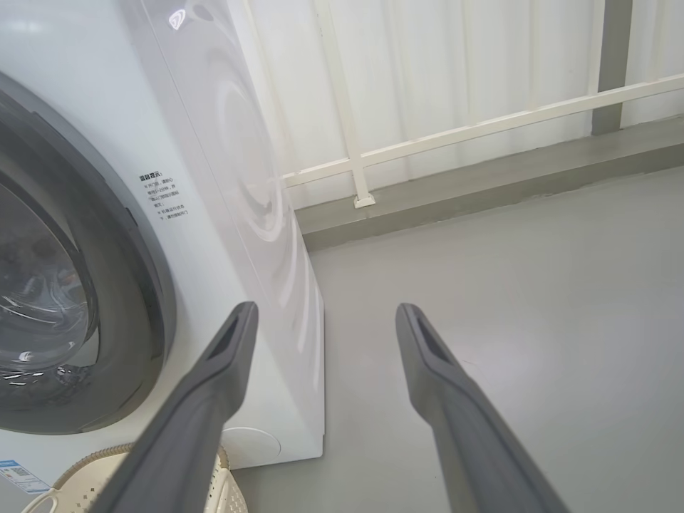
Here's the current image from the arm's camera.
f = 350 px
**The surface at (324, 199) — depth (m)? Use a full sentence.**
From the look of it, the surface at (324, 199) is 1.433m from the camera.

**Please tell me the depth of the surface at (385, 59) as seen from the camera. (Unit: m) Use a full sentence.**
The surface at (385, 59) sits 1.204m from the camera.

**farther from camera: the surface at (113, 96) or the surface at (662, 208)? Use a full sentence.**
Of the surface at (113, 96) and the surface at (662, 208), the one with the larger depth is the surface at (662, 208).

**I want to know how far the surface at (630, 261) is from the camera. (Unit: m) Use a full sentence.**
The surface at (630, 261) lies at roughly 0.846m from the camera.

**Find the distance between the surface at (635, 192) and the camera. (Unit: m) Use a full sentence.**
Seen from the camera, the surface at (635, 192) lies at a depth of 1.115m.

